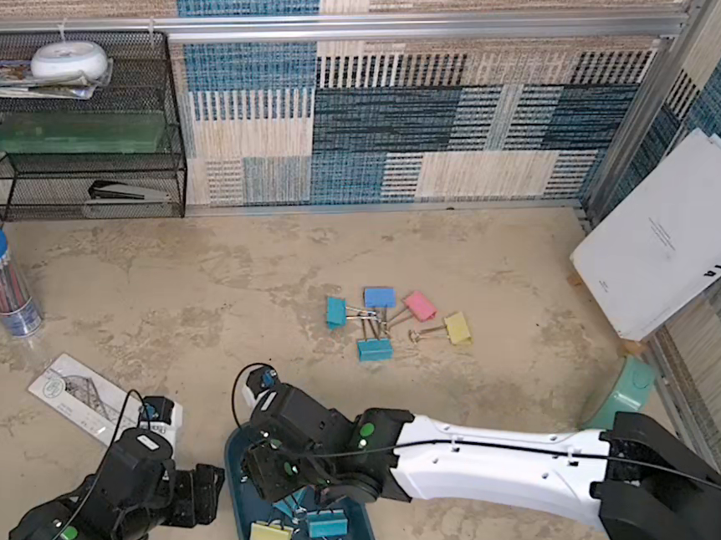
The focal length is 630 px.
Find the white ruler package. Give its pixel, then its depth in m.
(94, 400), 0.975 m
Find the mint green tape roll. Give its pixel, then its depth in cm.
(636, 377), 84.9 cm
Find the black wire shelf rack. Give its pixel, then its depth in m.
(67, 124), 1.086 m
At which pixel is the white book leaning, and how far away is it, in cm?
(686, 225), 92.3 cm
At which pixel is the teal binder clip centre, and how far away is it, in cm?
(366, 351), 101.9 cm
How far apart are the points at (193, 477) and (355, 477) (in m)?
0.217
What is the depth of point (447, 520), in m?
0.864
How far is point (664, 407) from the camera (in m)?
0.976
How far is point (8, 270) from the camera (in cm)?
94.6
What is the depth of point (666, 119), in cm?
104.8
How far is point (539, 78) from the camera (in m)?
1.061
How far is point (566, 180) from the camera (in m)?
1.232
